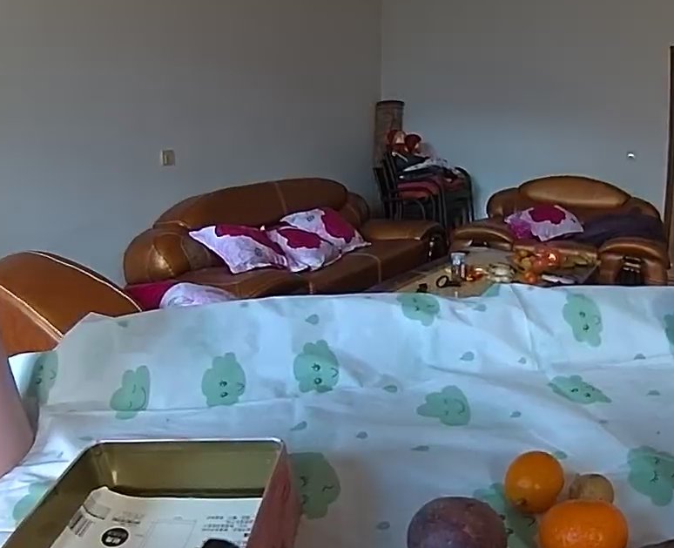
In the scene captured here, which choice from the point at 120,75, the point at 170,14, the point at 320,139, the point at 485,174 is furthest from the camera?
the point at 485,174

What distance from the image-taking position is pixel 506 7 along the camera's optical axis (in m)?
4.245

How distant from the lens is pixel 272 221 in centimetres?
329.3

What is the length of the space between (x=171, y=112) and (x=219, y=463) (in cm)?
306.4

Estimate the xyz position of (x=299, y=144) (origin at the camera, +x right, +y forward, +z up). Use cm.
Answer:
(-32.1, 405.0, 100.4)

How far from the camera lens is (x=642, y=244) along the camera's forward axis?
3.214m

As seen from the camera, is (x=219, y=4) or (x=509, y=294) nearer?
(x=509, y=294)

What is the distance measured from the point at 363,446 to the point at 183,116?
3.105 metres

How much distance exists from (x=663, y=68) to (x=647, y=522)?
15.229 ft

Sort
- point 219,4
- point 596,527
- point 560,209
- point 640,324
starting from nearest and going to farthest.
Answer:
1. point 596,527
2. point 640,324
3. point 219,4
4. point 560,209

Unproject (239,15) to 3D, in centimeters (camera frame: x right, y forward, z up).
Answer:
(-75.9, 336.5, 180.3)

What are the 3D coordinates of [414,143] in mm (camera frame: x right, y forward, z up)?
(635, 4642, 1176)

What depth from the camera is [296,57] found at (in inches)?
154.66

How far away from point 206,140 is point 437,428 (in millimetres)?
3189

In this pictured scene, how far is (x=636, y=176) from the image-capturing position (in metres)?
3.937

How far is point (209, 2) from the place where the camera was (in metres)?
3.125

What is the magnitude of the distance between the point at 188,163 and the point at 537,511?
10.462 ft

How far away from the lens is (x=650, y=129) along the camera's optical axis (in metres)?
3.816

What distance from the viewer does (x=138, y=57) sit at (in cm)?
275.3

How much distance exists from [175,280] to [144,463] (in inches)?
91.80

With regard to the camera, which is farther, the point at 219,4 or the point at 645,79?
the point at 645,79

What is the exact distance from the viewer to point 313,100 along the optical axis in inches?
163.55
